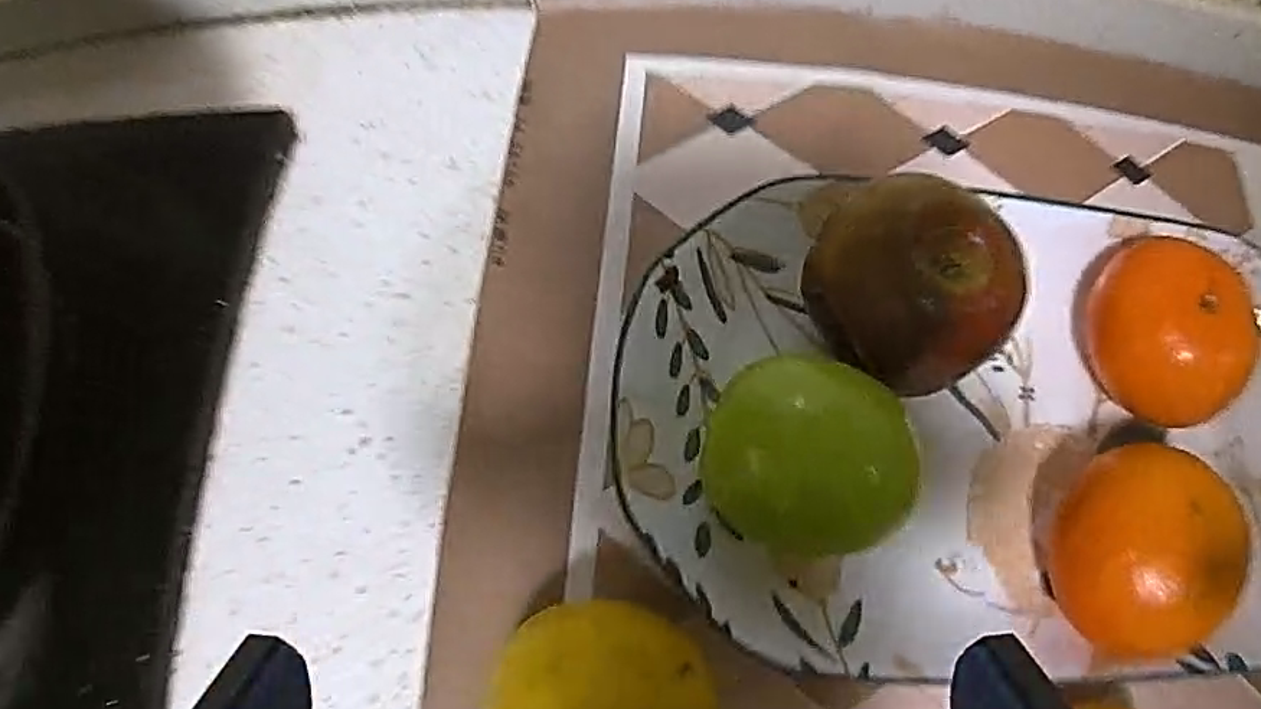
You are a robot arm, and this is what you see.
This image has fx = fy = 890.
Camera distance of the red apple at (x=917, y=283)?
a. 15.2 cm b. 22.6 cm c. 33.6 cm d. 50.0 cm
b
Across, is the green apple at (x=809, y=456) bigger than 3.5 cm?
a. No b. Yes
b
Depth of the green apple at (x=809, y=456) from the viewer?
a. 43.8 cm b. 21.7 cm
b
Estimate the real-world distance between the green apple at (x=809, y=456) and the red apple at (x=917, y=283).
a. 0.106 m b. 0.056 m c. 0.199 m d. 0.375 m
b
